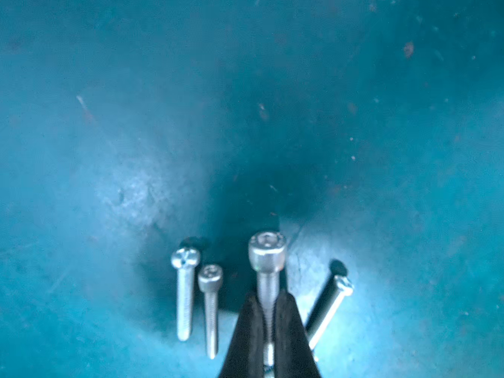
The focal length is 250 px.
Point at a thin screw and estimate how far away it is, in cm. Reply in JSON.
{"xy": [210, 276], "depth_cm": 8.6}
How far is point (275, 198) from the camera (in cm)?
8.7
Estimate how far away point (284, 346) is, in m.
0.068
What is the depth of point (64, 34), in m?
0.071
